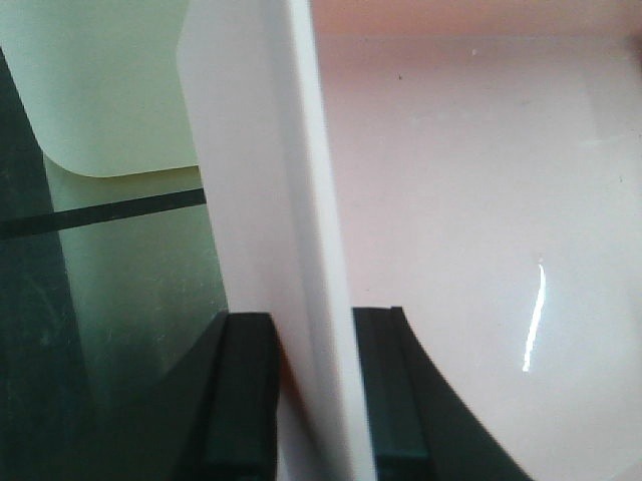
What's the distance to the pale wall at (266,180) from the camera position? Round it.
4 in
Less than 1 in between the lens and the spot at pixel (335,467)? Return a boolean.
false
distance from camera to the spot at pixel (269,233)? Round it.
4 in
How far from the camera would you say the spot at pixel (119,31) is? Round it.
11 in
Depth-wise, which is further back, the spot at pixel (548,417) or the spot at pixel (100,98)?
the spot at pixel (100,98)
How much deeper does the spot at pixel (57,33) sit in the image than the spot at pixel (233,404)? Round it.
8 in
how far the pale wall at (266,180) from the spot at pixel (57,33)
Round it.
9 in
